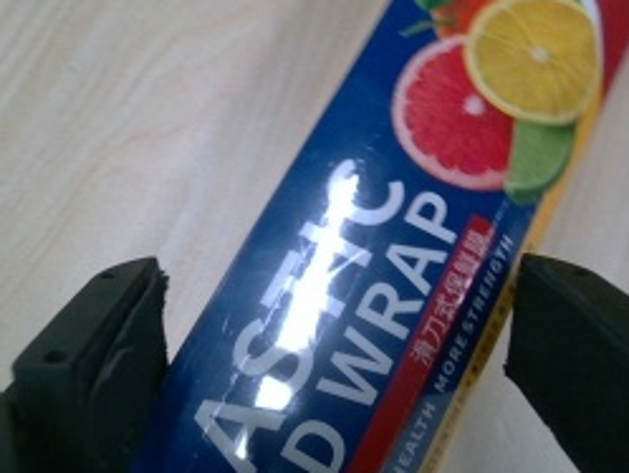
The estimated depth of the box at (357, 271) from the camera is 101 millimetres.
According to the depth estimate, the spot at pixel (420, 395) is 100 millimetres from the camera.
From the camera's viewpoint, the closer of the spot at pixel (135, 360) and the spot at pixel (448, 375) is the spot at pixel (135, 360).
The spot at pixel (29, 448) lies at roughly 63 millimetres from the camera.
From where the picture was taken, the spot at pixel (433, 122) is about 111 millimetres away.
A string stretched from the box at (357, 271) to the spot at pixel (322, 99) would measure 84 millimetres.
